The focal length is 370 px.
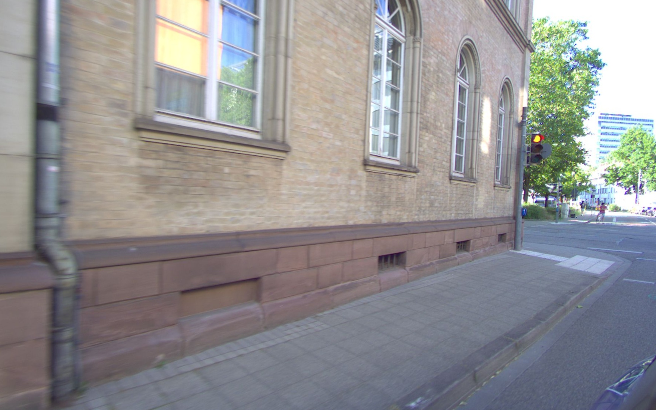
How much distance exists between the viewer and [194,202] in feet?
10.1

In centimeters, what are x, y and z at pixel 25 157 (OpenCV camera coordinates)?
(-159, -24, 191)

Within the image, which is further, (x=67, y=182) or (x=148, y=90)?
(x=148, y=90)

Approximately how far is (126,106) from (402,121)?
4.47 meters

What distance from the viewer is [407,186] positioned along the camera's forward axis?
19.5 feet

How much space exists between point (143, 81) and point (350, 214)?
285 cm

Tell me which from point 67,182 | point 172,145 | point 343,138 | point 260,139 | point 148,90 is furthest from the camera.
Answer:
point 343,138

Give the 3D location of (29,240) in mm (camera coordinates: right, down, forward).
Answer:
(-1596, 185, 1955)

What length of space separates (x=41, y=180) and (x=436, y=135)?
234 inches

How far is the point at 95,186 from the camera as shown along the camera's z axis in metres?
2.52

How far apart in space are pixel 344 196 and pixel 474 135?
5032mm

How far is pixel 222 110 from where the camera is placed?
370 centimetres

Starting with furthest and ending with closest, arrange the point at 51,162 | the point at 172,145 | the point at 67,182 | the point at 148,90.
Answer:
the point at 172,145 → the point at 148,90 → the point at 67,182 → the point at 51,162

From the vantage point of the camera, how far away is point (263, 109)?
12.7ft

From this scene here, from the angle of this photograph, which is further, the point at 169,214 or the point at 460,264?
the point at 460,264

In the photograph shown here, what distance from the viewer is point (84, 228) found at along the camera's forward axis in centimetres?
248

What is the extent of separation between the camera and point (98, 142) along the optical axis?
99.6 inches

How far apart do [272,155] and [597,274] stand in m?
7.23

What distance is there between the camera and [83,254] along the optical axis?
94.8 inches

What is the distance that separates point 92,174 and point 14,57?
2.70 feet

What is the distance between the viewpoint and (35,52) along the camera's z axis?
200 cm

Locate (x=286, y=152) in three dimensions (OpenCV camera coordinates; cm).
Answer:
(-43, -53, 385)
